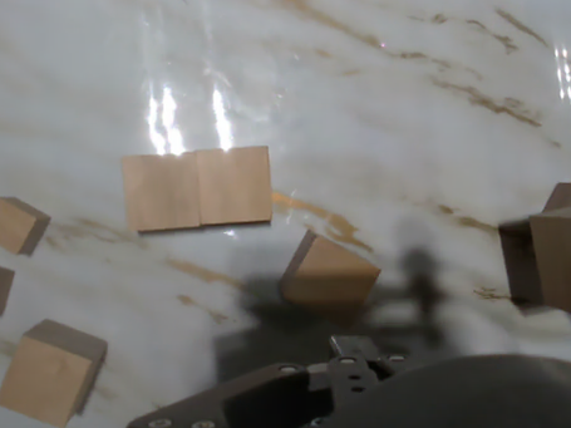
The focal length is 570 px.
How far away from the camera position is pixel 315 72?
0.42 meters

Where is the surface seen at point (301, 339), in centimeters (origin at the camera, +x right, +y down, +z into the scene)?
(1.2, 9.5, 43.0)

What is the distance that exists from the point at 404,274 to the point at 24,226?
0.28 meters

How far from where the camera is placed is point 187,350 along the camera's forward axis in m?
0.42

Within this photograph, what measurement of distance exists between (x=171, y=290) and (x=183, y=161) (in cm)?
10.5

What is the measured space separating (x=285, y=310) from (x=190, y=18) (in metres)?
0.23

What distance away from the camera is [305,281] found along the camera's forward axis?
0.38m

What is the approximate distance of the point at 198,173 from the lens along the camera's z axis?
0.37 meters

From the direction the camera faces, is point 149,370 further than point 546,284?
Yes

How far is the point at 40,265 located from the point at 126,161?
0.11m

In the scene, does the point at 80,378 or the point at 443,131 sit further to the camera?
the point at 443,131

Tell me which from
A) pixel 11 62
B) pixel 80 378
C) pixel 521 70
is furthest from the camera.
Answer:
pixel 521 70

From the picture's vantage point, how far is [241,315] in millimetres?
425

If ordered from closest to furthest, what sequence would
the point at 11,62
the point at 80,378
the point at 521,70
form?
the point at 80,378 → the point at 11,62 → the point at 521,70

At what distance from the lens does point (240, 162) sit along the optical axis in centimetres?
37.5

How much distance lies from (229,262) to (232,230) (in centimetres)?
2.5

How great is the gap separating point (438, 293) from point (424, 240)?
0.137 feet

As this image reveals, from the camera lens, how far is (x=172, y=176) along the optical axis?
37.2cm

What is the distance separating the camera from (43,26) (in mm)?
404

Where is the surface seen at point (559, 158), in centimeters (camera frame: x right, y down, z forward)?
(20.6, -4.2, 44.4)

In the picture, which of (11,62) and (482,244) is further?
(482,244)

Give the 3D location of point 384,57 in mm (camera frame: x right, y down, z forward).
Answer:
(73, -116, 428)

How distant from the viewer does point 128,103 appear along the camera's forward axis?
412 mm
